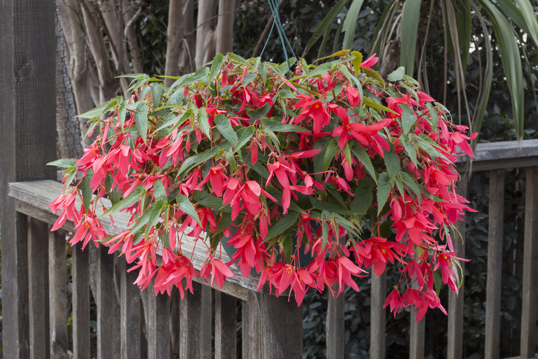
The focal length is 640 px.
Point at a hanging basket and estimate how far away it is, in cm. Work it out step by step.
Pixel: (275, 176)
Opposite edges: (49, 163), (466, 202)
Span in pixels = sqrt((466 - 49)^2 + (202 - 163)^2) = 419 px
Real span: about 72.0 cm
Depth = focal length * real span / span in pixels = 640 * 72.0 / 419 = 110.0 cm
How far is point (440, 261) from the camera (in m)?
1.156
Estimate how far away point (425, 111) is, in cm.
118.5
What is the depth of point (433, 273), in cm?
116.6
